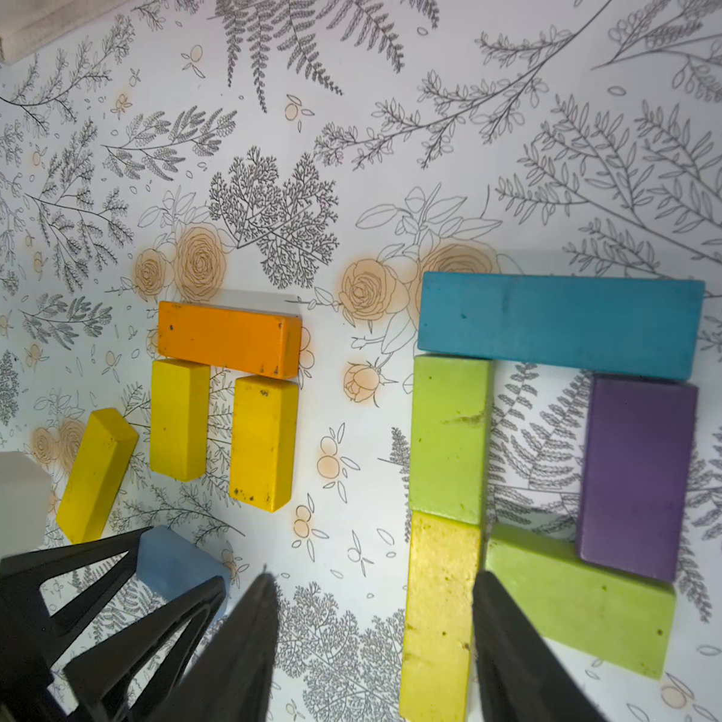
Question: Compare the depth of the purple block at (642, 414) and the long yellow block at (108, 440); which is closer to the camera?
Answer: the purple block

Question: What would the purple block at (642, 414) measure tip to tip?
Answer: 2.4 inches

